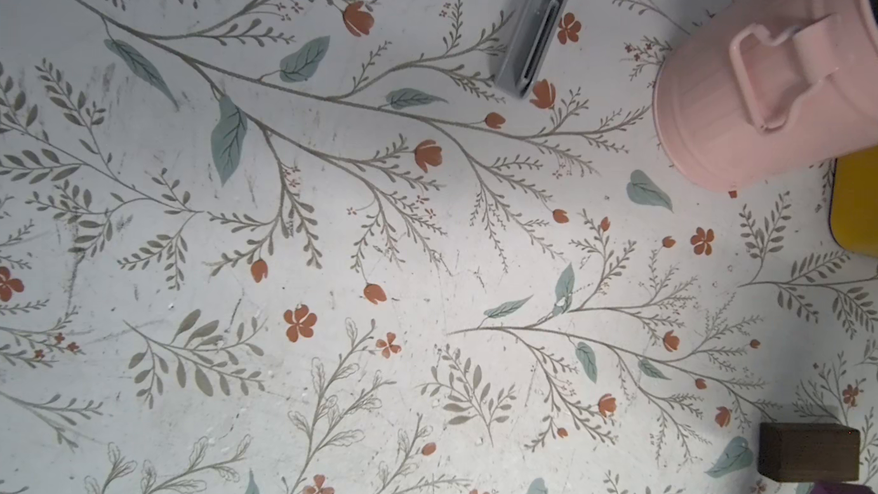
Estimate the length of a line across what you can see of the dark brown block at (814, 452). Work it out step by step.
Physical span ≈ 6.1 cm
Edge pixels: (758, 452), (859, 452)
Span in pixels = 859 − 758 = 101 px
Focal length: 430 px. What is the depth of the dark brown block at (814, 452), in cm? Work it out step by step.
Distance = focal length × physical span ÷ span in pixels = 430 × 6.1 ÷ 101 = 26.0 cm
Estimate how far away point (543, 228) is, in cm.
23.9
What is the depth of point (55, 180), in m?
0.20
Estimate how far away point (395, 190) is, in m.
0.22
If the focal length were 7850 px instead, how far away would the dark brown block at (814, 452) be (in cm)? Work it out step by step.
Distance = focal length × physical span ÷ span in pixels = 7850 × 6.1 ÷ 101 = 474.1 cm
